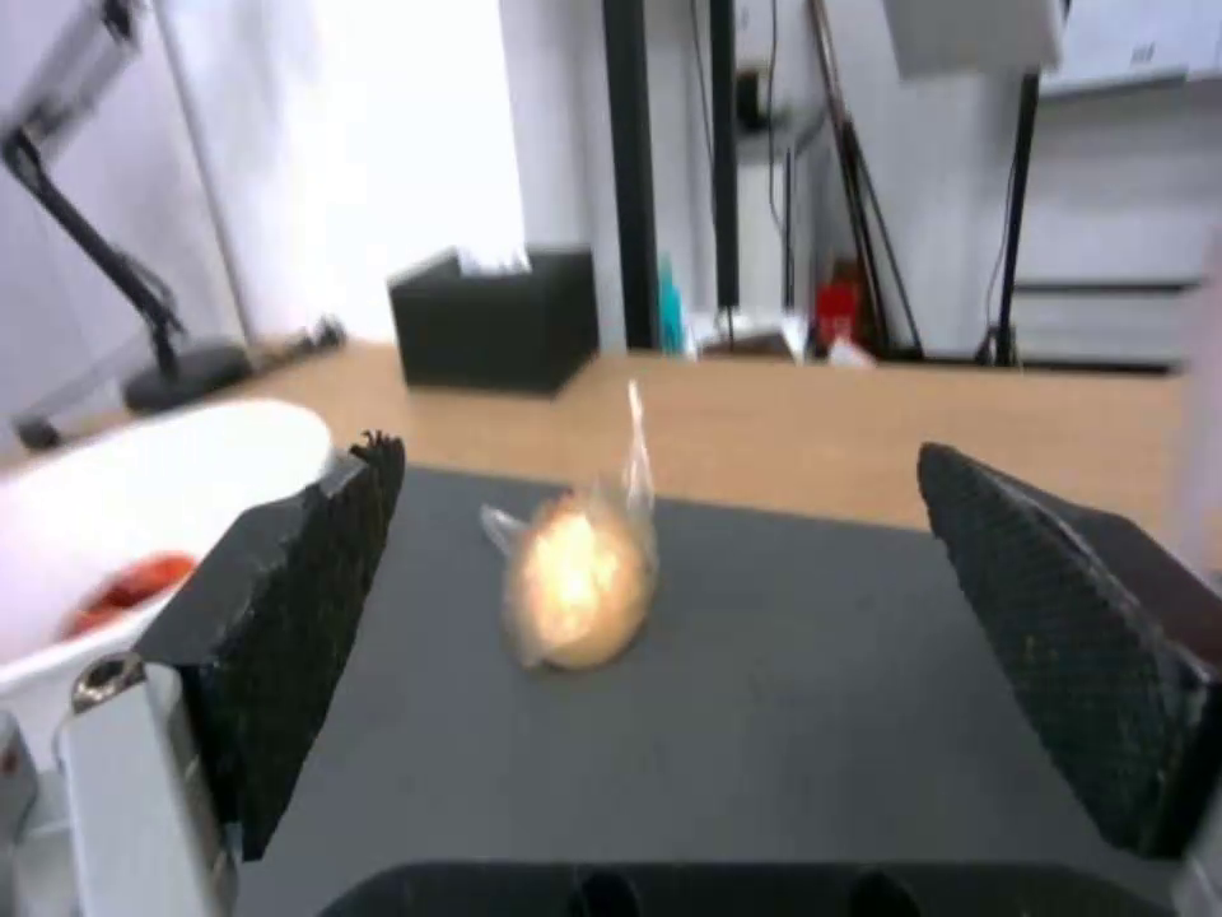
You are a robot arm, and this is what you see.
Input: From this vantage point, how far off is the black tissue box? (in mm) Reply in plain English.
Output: Around 641 millimeters.
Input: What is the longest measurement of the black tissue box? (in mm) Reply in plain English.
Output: Approximately 222 millimeters.
